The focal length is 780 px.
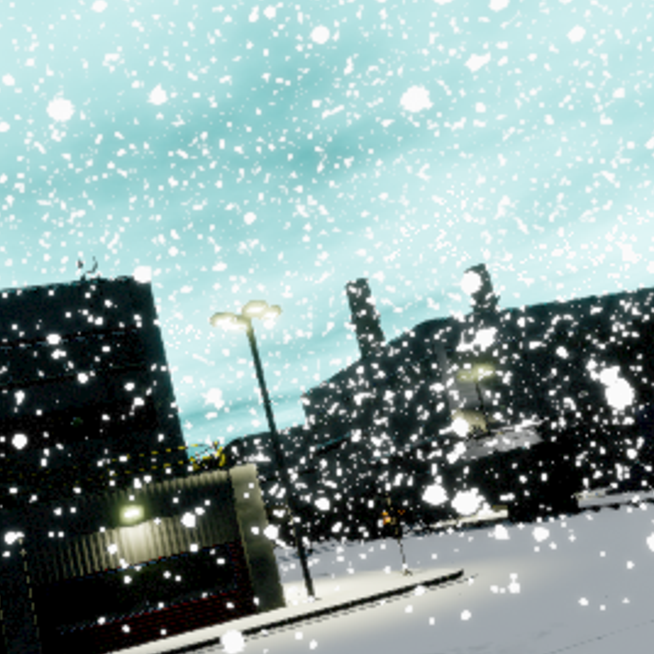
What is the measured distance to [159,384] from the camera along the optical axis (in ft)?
111

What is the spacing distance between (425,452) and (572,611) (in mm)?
45510

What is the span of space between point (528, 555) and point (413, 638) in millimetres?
12456

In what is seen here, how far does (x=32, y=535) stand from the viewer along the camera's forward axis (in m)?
22.7

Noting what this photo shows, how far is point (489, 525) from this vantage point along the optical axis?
1870 inches

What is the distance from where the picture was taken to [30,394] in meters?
31.6

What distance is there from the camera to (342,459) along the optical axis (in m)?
75.6

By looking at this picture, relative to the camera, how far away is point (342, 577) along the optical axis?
31.1 metres

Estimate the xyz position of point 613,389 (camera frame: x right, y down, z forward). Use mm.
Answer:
(1749, 440, 5153)

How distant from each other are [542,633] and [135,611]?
544 inches

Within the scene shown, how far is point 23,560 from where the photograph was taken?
22144mm

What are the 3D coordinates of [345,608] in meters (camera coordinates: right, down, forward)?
(0.46, 8.50, 22.61)

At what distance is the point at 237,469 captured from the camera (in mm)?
25913

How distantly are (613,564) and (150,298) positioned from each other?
22147 mm

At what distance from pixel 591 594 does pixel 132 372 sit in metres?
22.1

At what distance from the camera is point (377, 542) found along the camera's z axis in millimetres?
54836

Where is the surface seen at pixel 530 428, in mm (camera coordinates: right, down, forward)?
(14995, 8212, 61238)

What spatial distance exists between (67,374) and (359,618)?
58.8ft
